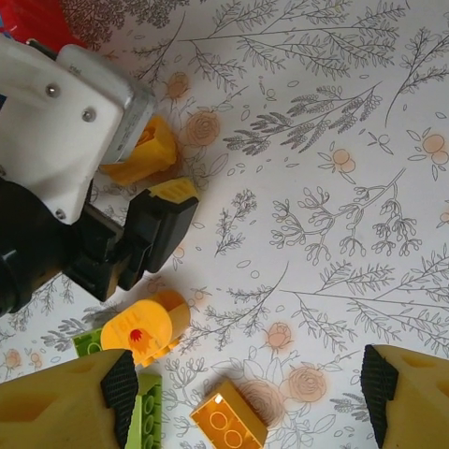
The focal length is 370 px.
- If the robot must leave behind whichever item appears nearer the top of the photo, which of the round orange lego at pixel <143, 327> or the green lego at pixel <143, 415> does it take?
= the green lego
- If a plan requires the round orange lego at pixel <143, 327> to be left of the gripper in the camera view, is that requirement met?
= yes
